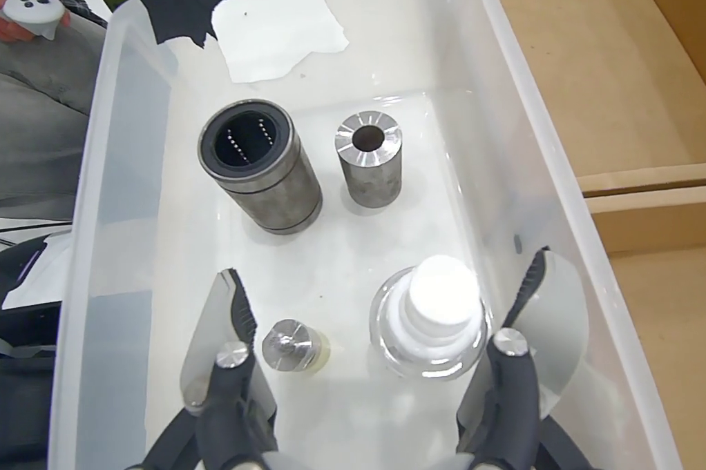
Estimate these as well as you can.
check: width of the smaller steel bushing < 7 centimetres? yes
For the smaller steel bushing and the bin, whose distance to the camera is larger? the smaller steel bushing
Please, the length of the smaller steel bushing? A rough figure will do. Write numbers in words. six centimetres
How far is the small metal stud seen at (293,344) located from the bin seen at (503,56)? A rough figure will do. Write numbers in words. seventeen centimetres
If you stretched a string from the large dark linear bearing seen at (259,165) straight to the smaller steel bushing seen at (368,160), how long would it be? A rough figure will do. Write numbers in words. six centimetres
